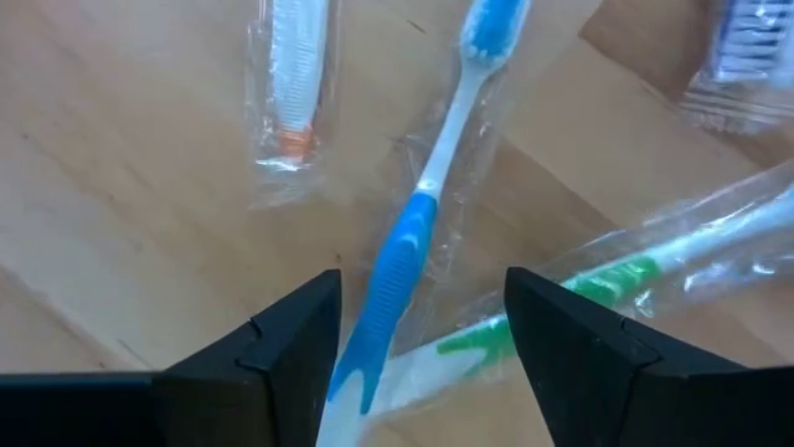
> Which way, right or left in the image, would the green toothbrush located at 609,286 be shoved if the orange-tipped wrapped brush located at 288,86 were pushed straight into it?
right
> If the image were displayed upside down on a monitor, which of the blue toothbrush located at 416,224 or the orange-tipped wrapped brush located at 288,86 would a viewer see further up the screen?
the blue toothbrush
> Sweeping the gripper from the image's right edge toward its left edge, which object does it meet first, the blue toothbrush located at 416,224 or the green toothbrush located at 609,286?
the green toothbrush
> On a mirror-reversed display of this view, which side of the blue toothbrush located at 416,224 would the orange-tipped wrapped brush located at 288,86 show up on, left or right?
right
